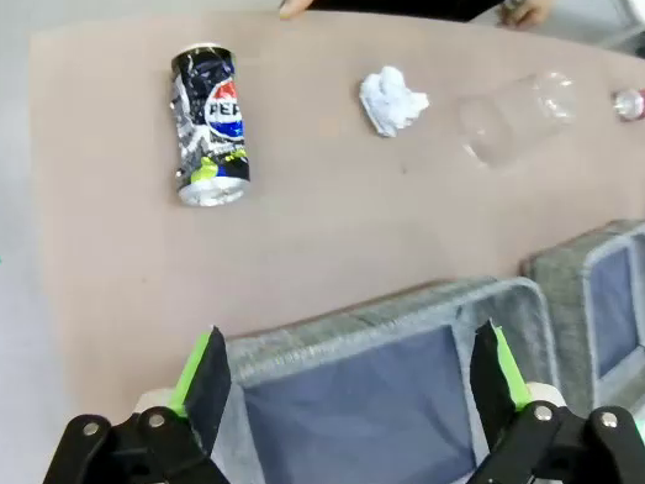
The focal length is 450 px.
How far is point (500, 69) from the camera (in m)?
0.496
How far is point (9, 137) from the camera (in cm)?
101.5
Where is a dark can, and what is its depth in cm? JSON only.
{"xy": [211, 124], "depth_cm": 30.8}
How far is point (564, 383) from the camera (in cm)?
40.1
